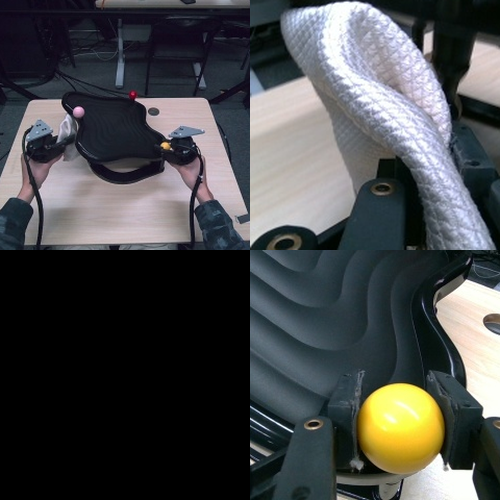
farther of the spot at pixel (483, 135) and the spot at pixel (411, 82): The spot at pixel (483, 135).
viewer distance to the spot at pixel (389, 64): 3.7 inches.
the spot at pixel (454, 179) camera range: 2.8 inches.
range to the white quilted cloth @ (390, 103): 3.2 inches.
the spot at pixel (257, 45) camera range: 74.8 inches.
